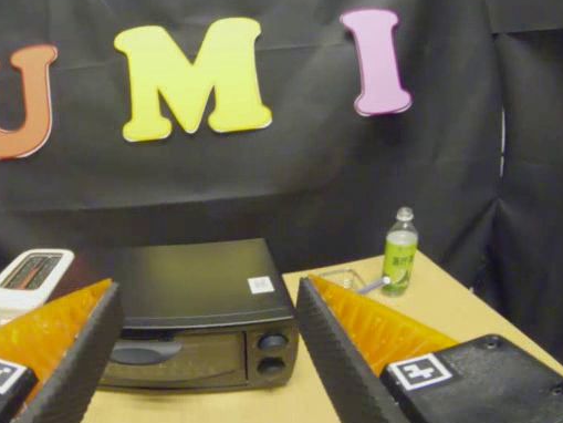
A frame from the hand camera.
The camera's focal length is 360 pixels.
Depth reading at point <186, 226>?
33.1 in

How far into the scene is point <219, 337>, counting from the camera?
16.0 in

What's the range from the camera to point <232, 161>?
32.3 in

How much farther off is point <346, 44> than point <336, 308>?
25.6 in

